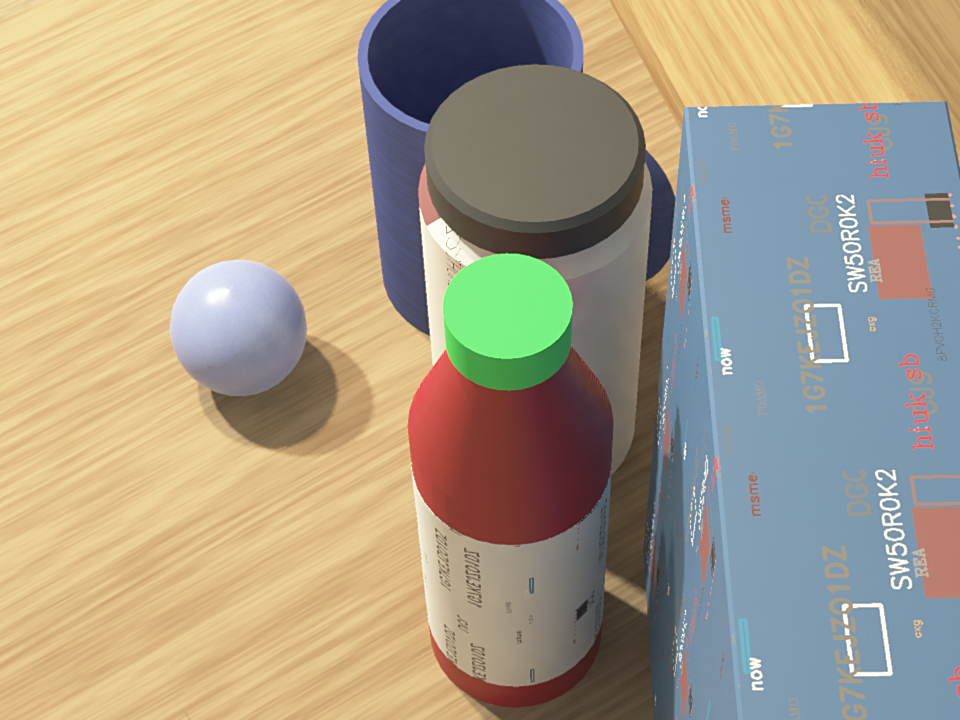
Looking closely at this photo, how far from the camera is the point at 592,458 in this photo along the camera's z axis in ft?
1.53

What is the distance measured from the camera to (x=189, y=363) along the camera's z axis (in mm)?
600

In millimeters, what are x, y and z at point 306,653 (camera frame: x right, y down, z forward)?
(-52, 89, 570)

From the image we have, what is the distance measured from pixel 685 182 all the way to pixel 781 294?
0.142ft

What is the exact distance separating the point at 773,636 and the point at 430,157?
0.20m

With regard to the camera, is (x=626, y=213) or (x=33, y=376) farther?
(x=33, y=376)

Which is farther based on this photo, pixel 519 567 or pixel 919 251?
pixel 519 567

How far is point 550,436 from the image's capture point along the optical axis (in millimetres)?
454

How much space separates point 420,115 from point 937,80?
0.19 m

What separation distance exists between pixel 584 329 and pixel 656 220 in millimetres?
72

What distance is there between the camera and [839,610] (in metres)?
0.35

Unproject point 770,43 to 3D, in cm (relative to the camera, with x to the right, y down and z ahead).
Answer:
(10.6, -11.5, 68.7)

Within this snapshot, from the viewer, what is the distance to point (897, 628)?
0.34 metres

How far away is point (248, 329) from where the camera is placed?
1.939 ft

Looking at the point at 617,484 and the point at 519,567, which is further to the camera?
the point at 617,484

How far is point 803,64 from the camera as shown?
0.68m

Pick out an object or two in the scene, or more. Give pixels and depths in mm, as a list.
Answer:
- bottle (512, 487): 459 mm

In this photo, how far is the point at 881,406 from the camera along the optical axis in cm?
37.2
